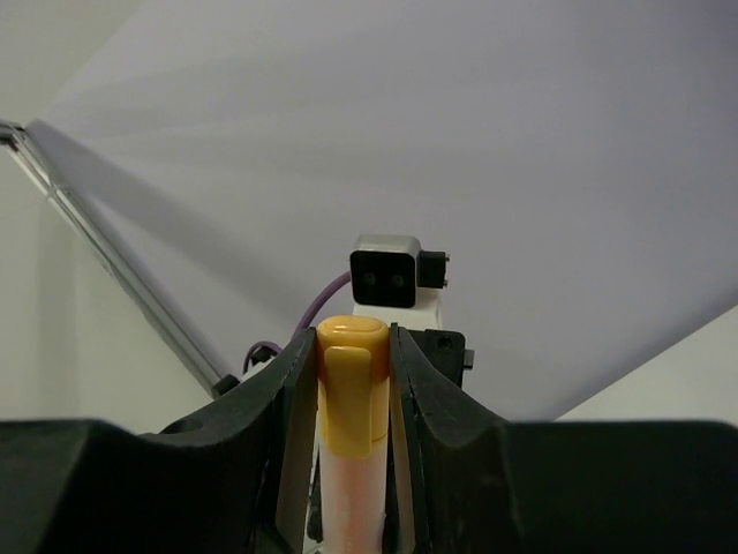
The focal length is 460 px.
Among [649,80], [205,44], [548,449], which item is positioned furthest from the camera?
[205,44]

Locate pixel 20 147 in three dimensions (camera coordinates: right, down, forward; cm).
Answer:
(-50.6, -19.2, 65.0)

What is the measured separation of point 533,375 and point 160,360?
0.58 metres

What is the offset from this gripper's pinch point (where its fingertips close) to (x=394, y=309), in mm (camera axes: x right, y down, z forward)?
(21, 0, 145)

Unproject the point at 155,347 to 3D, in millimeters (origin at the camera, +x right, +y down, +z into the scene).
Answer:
(-326, 102, 684)

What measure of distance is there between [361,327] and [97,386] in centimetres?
73.3

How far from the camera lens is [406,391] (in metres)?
0.09

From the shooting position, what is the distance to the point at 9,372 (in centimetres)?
73.1

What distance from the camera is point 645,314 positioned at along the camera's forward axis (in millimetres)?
682

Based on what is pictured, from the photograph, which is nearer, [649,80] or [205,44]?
[649,80]

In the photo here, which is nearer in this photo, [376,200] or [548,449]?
[548,449]

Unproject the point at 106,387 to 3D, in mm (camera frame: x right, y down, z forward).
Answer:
(-415, 167, 710)

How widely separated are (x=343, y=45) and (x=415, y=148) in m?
0.18

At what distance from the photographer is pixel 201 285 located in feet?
2.50

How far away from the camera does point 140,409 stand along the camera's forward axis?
2.321ft

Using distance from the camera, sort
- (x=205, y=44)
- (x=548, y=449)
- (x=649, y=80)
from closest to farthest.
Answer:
1. (x=548, y=449)
2. (x=649, y=80)
3. (x=205, y=44)

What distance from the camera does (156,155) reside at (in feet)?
2.36

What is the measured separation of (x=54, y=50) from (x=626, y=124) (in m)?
0.86

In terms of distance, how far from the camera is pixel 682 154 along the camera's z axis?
2.067ft

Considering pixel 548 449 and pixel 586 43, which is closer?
pixel 548 449

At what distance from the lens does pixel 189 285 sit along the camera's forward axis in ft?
2.51

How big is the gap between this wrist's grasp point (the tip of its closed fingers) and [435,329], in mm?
115

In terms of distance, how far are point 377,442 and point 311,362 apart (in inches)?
1.74

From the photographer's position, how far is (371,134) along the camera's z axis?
26.64 inches

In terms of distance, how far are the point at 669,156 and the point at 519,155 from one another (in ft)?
0.67

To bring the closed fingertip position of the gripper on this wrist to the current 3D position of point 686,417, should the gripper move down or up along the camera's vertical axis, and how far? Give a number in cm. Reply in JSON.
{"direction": "down", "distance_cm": 13.9}

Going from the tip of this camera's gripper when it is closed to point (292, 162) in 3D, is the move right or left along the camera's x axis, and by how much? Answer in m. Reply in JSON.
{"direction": "left", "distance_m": 0.115}
